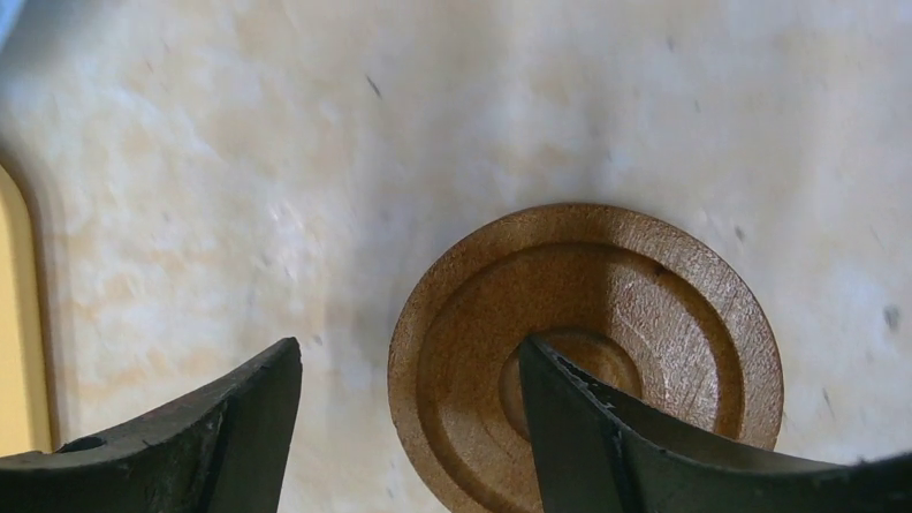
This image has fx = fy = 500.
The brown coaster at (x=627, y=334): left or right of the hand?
Right
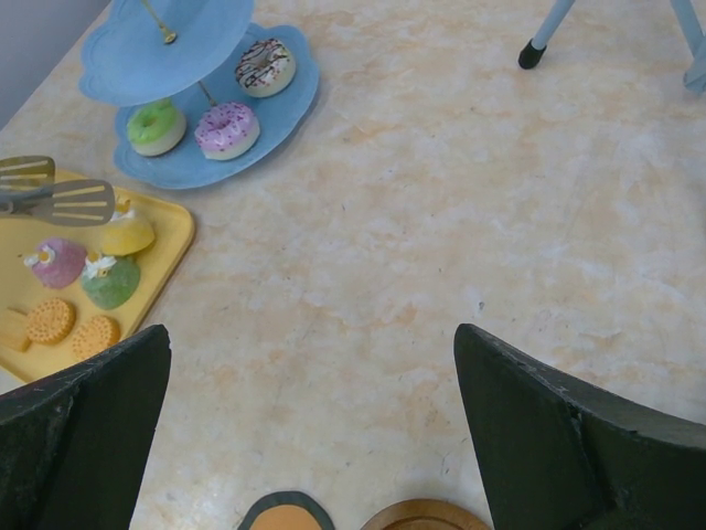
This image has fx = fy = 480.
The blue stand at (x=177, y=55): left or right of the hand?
Left
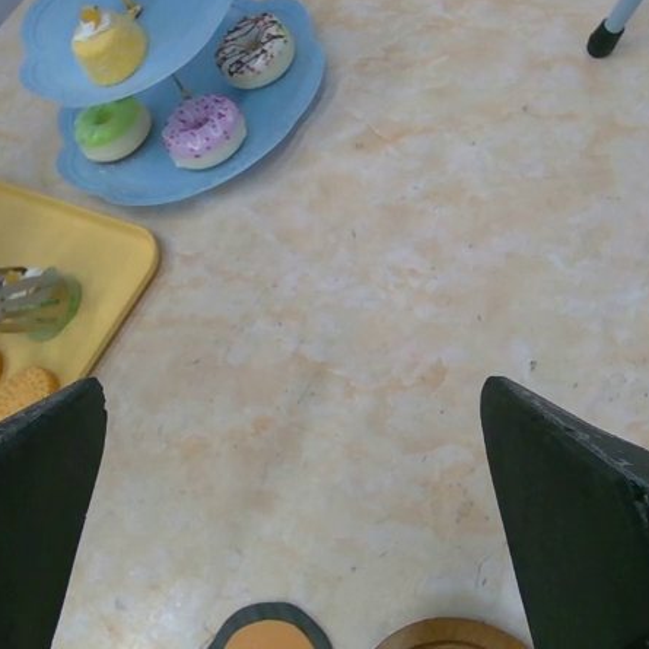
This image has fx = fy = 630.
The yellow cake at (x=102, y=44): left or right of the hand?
Left
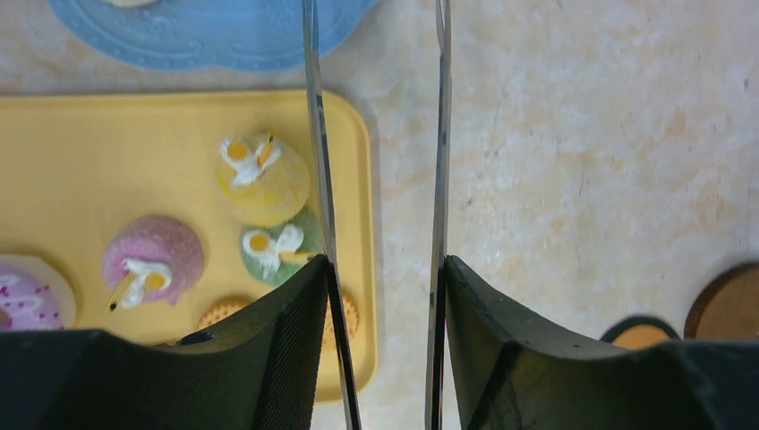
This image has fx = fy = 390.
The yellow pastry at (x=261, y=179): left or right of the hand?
Left
